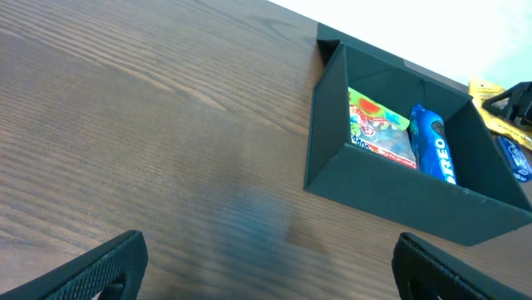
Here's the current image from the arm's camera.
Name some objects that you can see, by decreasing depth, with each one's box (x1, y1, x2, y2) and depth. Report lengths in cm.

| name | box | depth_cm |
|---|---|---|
| blue Oreo cookie package | [495, 136, 532, 182] | 40.6 |
| colorful candy bag | [348, 88, 416, 168] | 33.2 |
| blue Oreo cookie package | [410, 104, 456, 184] | 31.8 |
| dark green box | [304, 24, 532, 246] | 23.3 |

